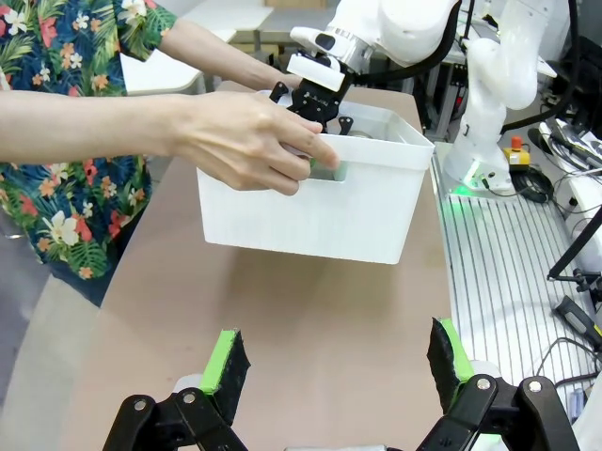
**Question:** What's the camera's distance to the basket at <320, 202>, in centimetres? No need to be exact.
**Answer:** 39 cm.

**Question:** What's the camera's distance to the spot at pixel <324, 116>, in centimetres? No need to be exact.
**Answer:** 51 cm.

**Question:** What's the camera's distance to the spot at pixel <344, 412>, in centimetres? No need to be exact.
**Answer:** 43 cm.

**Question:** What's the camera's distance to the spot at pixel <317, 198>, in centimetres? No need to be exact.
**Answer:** 39 cm.

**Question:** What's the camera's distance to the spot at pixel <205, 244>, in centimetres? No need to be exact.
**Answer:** 61 cm.

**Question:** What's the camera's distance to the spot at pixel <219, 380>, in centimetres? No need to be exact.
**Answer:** 10 cm.

